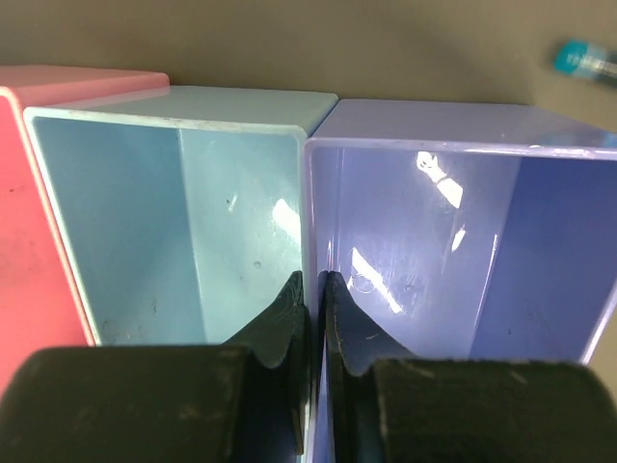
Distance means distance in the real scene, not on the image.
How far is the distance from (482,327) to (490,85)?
0.123m

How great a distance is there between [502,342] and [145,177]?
18.3cm

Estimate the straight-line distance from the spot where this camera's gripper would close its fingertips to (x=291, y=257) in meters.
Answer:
0.063

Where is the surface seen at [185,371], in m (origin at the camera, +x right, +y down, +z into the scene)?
(-0.011, 0.012, 0.033)

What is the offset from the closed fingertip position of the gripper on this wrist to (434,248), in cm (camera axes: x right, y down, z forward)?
(6.1, -1.1, 4.2)

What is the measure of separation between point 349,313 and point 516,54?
4.59 inches

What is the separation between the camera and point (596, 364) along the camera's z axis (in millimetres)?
212

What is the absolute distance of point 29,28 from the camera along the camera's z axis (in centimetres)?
16.9

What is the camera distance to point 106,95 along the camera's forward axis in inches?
5.44

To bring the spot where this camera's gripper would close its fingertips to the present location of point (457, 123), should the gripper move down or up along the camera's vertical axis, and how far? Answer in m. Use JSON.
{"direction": "up", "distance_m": 0.052}

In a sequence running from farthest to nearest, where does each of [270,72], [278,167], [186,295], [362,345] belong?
[186,295] → [278,167] → [270,72] → [362,345]

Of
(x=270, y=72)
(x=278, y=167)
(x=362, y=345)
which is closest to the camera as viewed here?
(x=362, y=345)

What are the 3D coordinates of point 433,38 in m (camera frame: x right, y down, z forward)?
(0.045, -0.074, 0.142)

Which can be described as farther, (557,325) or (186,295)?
(186,295)

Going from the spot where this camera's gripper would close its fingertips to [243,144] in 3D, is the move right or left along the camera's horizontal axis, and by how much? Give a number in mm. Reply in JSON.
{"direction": "left", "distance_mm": 35}

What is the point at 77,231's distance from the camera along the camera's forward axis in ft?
0.433

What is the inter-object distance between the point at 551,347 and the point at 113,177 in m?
0.179

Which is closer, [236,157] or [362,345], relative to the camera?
[362,345]

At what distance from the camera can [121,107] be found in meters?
0.117

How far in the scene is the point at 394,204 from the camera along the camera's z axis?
0.182 m

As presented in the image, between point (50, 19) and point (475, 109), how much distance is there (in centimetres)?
18.5

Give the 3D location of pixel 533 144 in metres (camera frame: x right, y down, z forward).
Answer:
(0.055, -0.022, 0.094)

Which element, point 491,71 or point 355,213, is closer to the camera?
point 491,71

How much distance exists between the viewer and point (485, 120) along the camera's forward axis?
118mm

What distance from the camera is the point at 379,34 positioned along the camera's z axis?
14.4 cm

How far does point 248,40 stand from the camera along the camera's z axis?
6.09 inches

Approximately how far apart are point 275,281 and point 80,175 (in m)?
0.119
